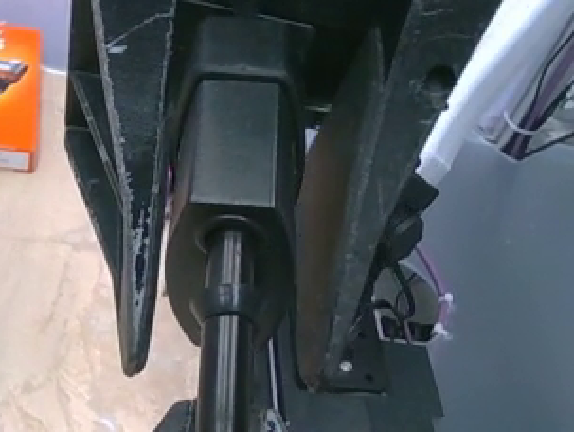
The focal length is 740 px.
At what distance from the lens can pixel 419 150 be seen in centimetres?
17.8

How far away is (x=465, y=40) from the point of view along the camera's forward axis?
0.17m

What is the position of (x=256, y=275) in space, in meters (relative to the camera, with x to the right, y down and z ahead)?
(-0.006, 0.011, 0.135)

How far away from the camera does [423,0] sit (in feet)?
0.54

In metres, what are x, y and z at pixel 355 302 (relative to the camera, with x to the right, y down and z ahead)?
(0.016, 0.021, 0.178)

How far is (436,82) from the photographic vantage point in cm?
17.4

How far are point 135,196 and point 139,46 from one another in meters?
0.03

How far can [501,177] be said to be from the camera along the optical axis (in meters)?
0.80

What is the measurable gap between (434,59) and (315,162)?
0.04 meters

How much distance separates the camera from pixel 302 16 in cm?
18.4

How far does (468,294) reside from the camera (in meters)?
0.64

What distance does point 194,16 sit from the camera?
0.577 feet

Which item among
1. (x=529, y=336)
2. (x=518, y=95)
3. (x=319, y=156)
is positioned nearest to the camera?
(x=319, y=156)

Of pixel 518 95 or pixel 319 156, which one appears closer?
pixel 319 156

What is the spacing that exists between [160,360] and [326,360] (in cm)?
34.5

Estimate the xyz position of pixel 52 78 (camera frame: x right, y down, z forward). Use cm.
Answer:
(-22.0, -12.7, 70.1)

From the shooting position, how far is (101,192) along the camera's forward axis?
0.20 meters

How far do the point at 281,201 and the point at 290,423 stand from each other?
0.39 metres

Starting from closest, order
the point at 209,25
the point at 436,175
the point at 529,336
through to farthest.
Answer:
the point at 209,25 < the point at 436,175 < the point at 529,336

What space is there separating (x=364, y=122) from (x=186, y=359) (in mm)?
370

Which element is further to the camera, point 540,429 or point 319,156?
point 540,429

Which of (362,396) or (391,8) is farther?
(362,396)

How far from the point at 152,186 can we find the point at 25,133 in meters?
0.48
